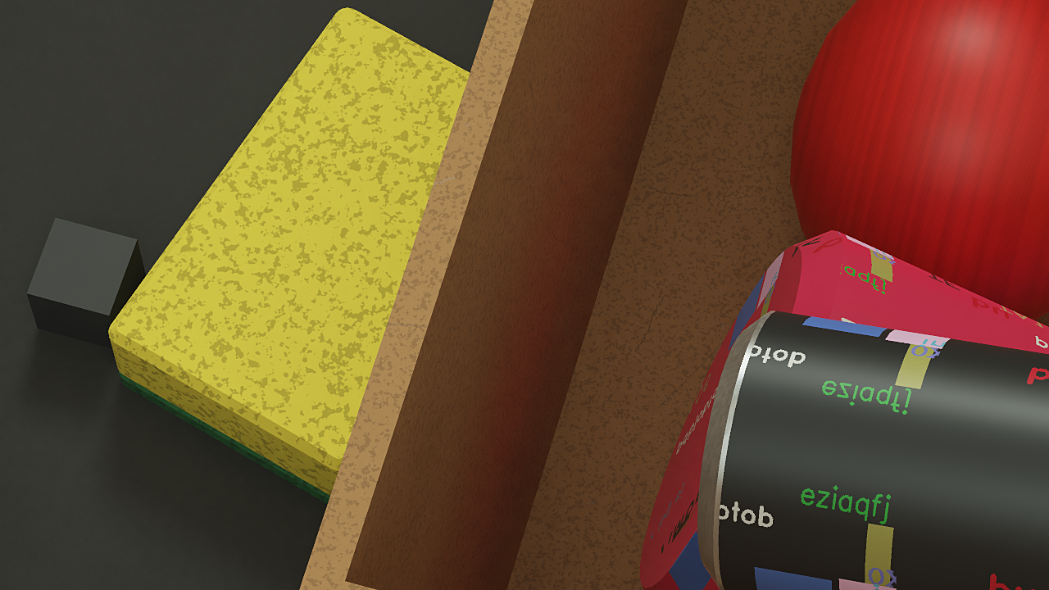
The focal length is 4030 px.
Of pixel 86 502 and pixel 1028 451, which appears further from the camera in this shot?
pixel 86 502

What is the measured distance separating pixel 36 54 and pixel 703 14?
157 millimetres

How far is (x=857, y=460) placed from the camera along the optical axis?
0.71 meters

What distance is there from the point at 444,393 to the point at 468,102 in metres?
0.06

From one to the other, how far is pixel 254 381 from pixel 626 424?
0.09 metres

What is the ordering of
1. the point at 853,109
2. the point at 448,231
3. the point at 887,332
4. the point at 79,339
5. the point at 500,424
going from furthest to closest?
the point at 79,339 > the point at 853,109 > the point at 500,424 > the point at 887,332 > the point at 448,231

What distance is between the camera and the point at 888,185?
2.798 ft

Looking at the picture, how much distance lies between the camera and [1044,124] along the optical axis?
2.783 ft

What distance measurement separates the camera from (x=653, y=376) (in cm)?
91.0

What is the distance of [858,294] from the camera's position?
782mm

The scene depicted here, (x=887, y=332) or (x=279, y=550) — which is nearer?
(x=887, y=332)

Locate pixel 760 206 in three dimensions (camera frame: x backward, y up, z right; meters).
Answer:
(-0.927, 0.020, 0.054)

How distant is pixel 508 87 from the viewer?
0.70 metres

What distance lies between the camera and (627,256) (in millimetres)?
922

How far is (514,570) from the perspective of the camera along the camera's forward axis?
89.1 centimetres

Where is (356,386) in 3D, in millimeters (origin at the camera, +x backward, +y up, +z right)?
(-883, -20, -37)

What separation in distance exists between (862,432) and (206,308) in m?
0.22
